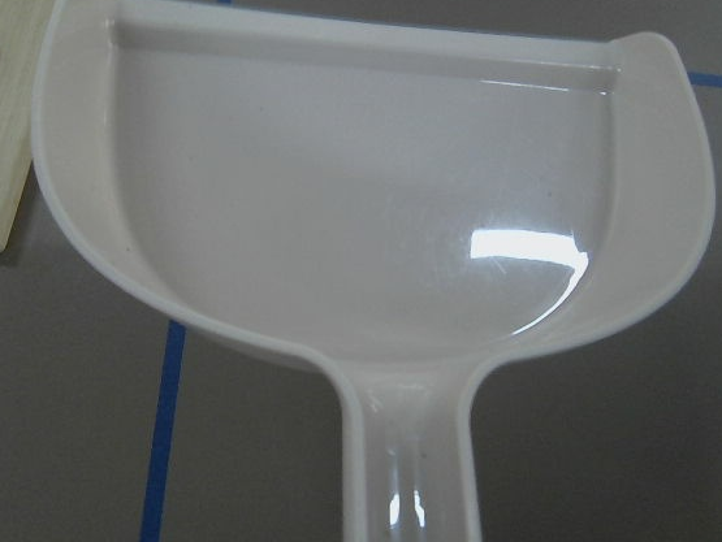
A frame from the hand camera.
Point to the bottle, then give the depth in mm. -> Not in this picture
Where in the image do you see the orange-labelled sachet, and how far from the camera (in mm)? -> Not in the image
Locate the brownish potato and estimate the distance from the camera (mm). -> Not in frame
